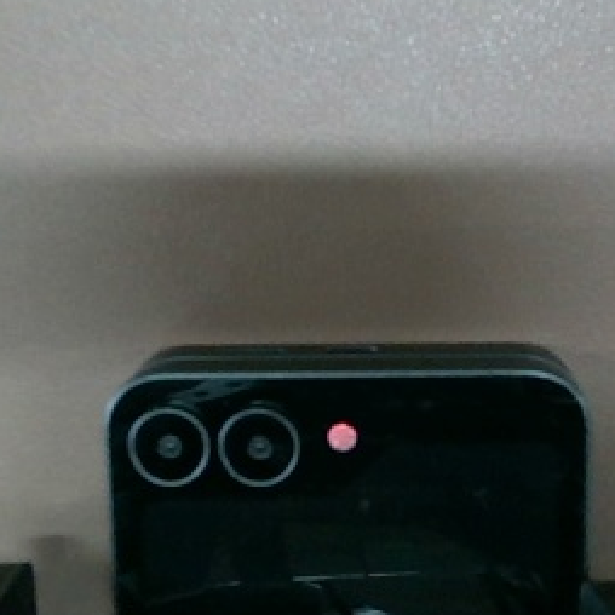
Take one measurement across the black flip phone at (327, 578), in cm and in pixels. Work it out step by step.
Physical span ≈ 6.7 cm
Edge pixels: (115, 578), (582, 578)
Span in pixels = 582 − 115 = 467 px
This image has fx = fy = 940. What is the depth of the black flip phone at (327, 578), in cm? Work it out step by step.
Depth = focal length × physical span / span in pixels = 940 × 6.7 / 467 = 13.5 cm
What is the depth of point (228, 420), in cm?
13.0
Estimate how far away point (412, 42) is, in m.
0.141
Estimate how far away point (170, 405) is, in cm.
13.0
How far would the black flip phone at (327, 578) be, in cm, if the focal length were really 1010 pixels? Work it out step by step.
Depth = focal length × physical span / span in pixels = 1010 × 6.7 / 467 = 14.5 cm
